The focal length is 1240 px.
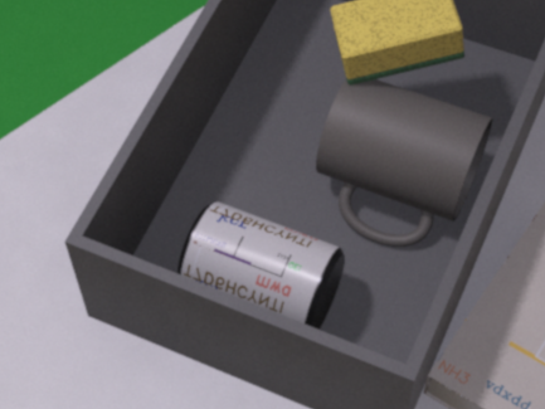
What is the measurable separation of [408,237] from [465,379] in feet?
0.435

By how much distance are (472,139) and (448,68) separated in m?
0.162

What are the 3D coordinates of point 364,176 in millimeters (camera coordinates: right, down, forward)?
(71, -21, 966)

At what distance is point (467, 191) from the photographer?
3.315ft

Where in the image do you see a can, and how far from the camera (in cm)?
[262, 263], 90.6 cm

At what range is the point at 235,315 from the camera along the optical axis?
2.770ft

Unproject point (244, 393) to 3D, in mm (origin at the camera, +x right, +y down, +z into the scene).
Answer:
(-21, 143, 934)

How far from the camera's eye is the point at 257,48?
1100 millimetres

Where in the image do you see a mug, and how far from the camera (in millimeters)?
(400, 154), 945 millimeters

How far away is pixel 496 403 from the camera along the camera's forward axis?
0.894 metres

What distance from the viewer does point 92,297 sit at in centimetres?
93.1

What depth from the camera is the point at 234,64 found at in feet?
3.525

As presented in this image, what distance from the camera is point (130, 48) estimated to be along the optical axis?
2251 millimetres

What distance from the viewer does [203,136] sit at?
1052 mm
